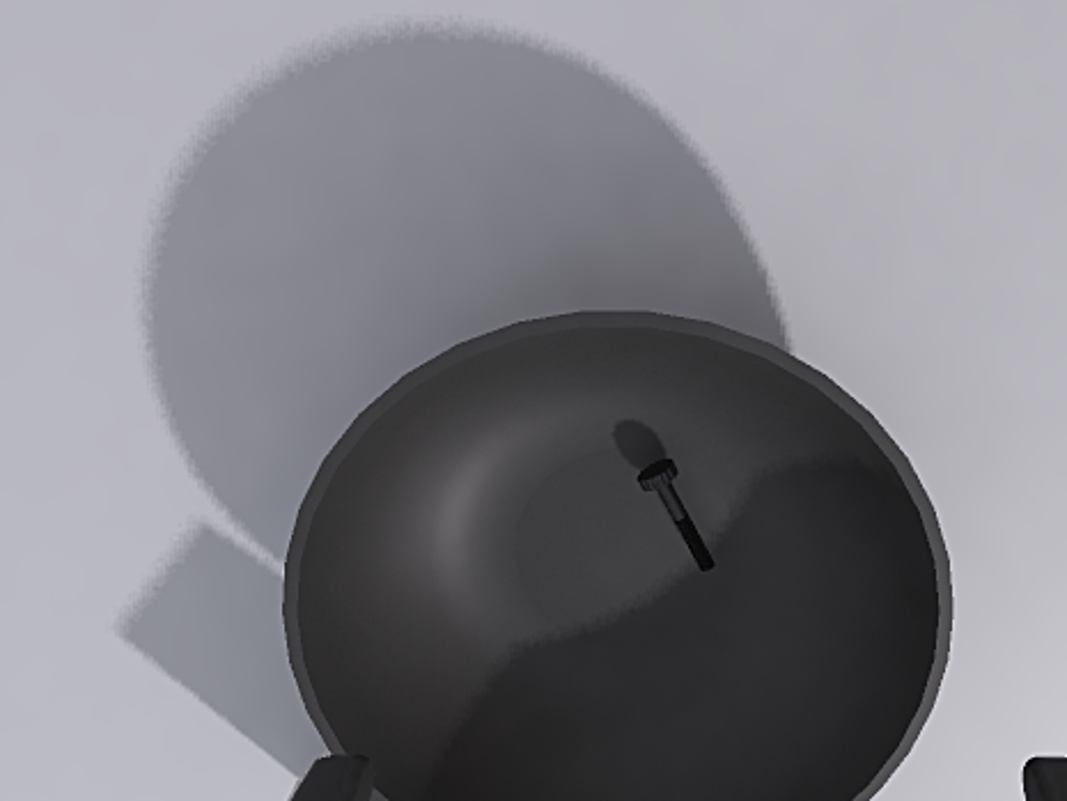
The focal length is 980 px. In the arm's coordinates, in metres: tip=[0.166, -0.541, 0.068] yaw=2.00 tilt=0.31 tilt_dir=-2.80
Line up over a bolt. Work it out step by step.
Bolt: pixel (661, 483)
Where the gripper would land: (680, 434)
Error right in the picture ≈ -0.004 m
Error up in the picture ≈ -0.009 m
Picture right, in the arm's axes = (cos(yaw), sin(yaw)) = (cos(2.00), sin(2.00)) = (-0.416, 0.909)
Picture up, in the arm's axes = (-sin(yaw), cos(yaw)) = (-0.909, -0.416)
Move = error right · picture right + error up · picture up = -0.004 · (-0.416, 0.909) + (-0.009) · (-0.909, -0.416) = (0.010, 0.000) m
Goal = tip + move = (0.166, -0.541) + (0.010, 0.000) = (0.176, -0.541) m
Length of the move = √(0.010² + 0.000²) = 0.010 m
Already lined up (within 0.02 m)? 0.010 < 0.02, so yes
